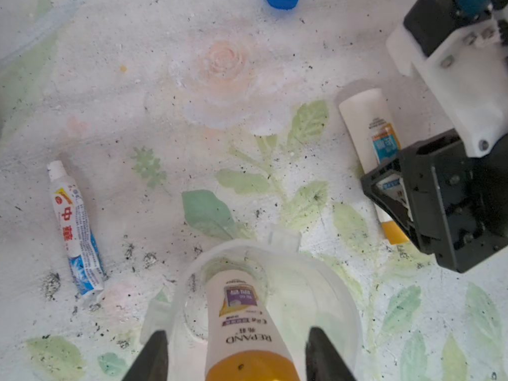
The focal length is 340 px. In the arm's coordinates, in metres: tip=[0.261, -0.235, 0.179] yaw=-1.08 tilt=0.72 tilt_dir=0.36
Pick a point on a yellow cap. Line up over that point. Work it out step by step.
Yellow cap: at (251, 363)
Going straight down, the gripper lands at: (221, 301)
Error right in the image ≈ 0.010 m
Error up in the image ≈ -0.017 m
Image right, in the arm's axes = (cos(yaw), sin(yaw)) = (cos(-1.08), sin(-1.08)) = (0.471, -0.882)
Image up, in the arm's axes = (-sin(yaw), cos(yaw)) = (0.882, 0.471)
Move = error right × image right + error up × image up = 0.010 × (0.471, -0.882) + (-0.017) × (0.882, 0.471) = (-0.010, -0.017) m
New position = tip + move = (0.261, -0.235) + (-0.010, -0.017) = (0.251, -0.252) m
Length of the move = √((-0.010)² + (-0.017)²) = 0.01972 m
Lined up already (within 0.02 m)? 0.01972 < 0.02, so yes
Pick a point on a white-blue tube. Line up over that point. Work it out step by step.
White-blue tube: at (75, 227)
Going straight down, the gripper lands at: (221, 301)
Error right in the image ≈ -0.100 m
Error up in the image ≈ 0.041 m
Image right, in the arm's axes = (cos(yaw), sin(yaw)) = (cos(-1.08), sin(-1.08)) = (0.471, -0.882)
Image up, in the arm's axes = (-sin(yaw), cos(yaw)) = (0.882, 0.471)
Move = error right × image right + error up × image up = -0.100 × (0.471, -0.882) + 0.041 × (0.882, 0.471) = (-0.011, 0.108) m
New position = tip + move = (0.261, -0.235) + (-0.011, 0.108) = (0.250, -0.127) m
Length of the move = √((-0.011)² + 0.108²) = 0.109 m
Lined up already (within 0.02 m)? 0.109 ≥ 0.02, so no
